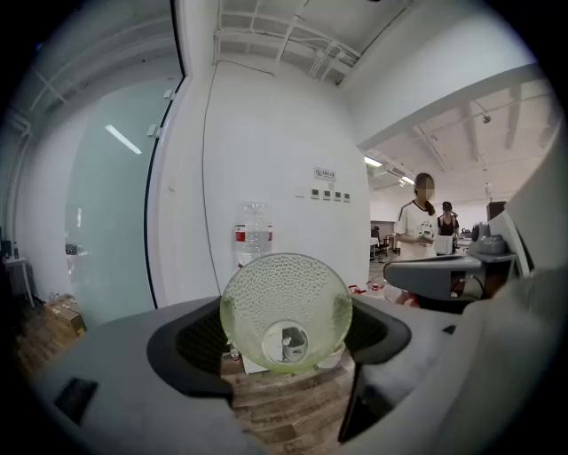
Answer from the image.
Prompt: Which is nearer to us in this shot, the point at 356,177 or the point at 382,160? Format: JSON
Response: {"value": "point at 356,177"}

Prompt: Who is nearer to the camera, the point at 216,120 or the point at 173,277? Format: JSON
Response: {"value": "point at 173,277"}

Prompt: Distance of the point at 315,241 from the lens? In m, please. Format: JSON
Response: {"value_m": 1.26}

